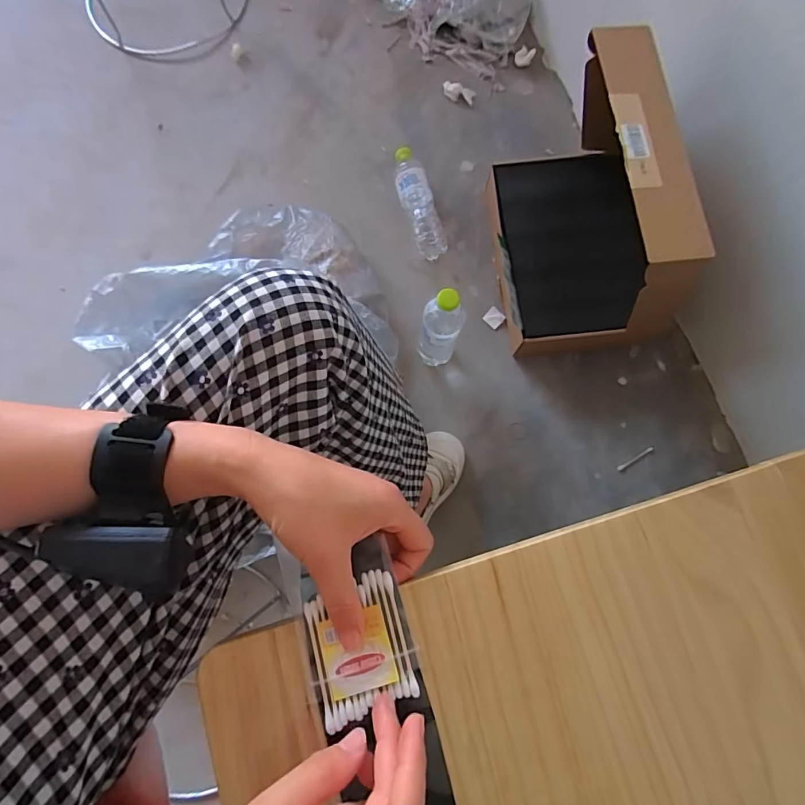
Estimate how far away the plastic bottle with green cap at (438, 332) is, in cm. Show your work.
Edges: (447, 287), (436, 366)
Physical size ≈ 13.3 cm
Size in pixels = √((447 - 436)² + (366 - 287)²) = 80 px
Focal length ≈ 460 px
Distance from the camera = focal length · physical size / size in pixels = 460 · 13.3 / 80 = 76.5 cm
